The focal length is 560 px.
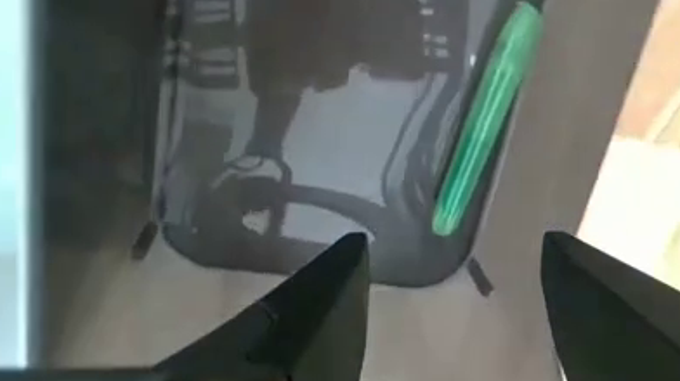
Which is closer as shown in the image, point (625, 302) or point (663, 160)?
point (625, 302)

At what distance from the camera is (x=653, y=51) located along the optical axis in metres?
0.20

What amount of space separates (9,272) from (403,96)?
0.15 meters

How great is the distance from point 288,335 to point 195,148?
14.3 centimetres

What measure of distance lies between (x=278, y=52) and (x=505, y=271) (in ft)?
0.40

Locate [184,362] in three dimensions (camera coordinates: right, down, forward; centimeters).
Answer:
(-1.7, 1.9, 6.4)

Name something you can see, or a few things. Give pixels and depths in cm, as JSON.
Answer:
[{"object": "green marker", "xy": [481, 111], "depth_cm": 19.2}]

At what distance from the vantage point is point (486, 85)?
0.19m

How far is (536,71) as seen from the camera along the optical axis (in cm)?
19.7

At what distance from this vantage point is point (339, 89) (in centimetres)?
19.5

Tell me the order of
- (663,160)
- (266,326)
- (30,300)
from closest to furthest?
1. (266,326)
2. (30,300)
3. (663,160)

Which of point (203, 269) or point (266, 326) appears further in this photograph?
point (203, 269)

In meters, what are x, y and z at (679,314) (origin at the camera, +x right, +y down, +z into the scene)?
(0.043, 0.016, 0.067)

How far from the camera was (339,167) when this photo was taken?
207 mm

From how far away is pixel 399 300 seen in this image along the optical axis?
8.98 inches

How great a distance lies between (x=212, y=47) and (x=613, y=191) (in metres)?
0.16

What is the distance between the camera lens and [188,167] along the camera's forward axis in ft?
0.67

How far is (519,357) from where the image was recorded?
0.18 meters
